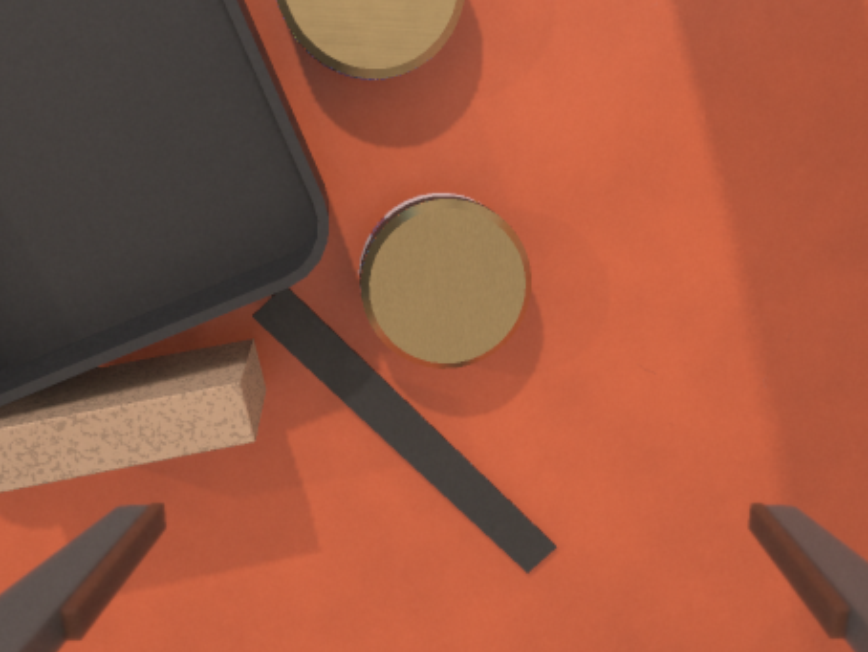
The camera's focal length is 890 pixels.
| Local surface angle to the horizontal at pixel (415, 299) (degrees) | 0 deg |
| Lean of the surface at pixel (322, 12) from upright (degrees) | 90 deg |
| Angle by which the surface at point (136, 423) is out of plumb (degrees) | 90 deg |
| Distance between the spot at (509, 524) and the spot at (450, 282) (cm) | 16 cm |
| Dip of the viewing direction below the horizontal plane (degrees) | 74 deg |
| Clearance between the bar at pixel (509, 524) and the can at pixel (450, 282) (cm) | 2 cm |
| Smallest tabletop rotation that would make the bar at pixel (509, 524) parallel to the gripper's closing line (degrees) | 47 deg |
